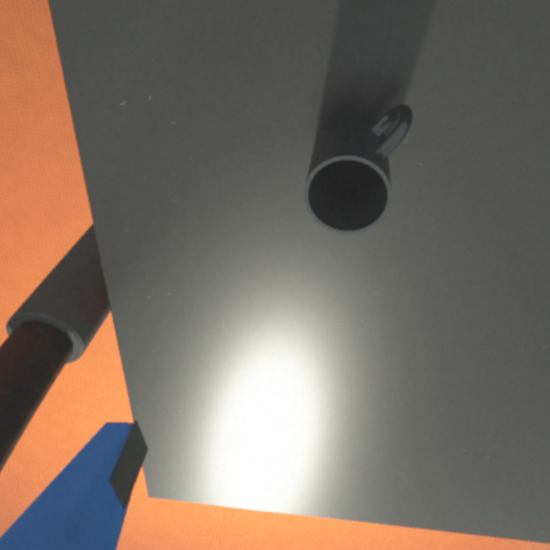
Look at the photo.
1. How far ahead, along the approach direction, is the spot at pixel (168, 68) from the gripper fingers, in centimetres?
33.8 centimetres
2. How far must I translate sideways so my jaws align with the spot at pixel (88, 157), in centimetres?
24.2 centimetres left
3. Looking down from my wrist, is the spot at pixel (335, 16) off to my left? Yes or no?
yes
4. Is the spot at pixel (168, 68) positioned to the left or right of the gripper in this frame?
left
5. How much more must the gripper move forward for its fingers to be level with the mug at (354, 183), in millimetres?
327 millimetres
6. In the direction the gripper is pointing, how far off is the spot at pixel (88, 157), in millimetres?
342 millimetres
